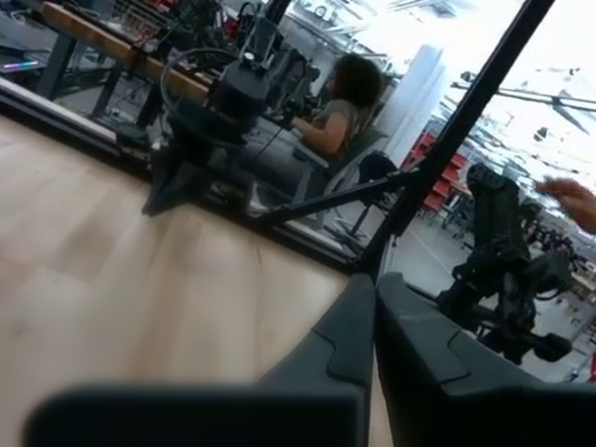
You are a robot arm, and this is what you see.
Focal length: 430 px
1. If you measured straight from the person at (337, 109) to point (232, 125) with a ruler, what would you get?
around 7.3ft
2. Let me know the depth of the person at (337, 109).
around 8.8ft
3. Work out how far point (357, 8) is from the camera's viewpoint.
around 17.7ft
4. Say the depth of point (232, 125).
around 1.8ft
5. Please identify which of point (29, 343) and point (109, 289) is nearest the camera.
point (29, 343)
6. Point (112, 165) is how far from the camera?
around 2.3ft
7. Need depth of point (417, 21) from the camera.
around 17.0ft
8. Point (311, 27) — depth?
around 18.0ft
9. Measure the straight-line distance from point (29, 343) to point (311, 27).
around 19.0ft
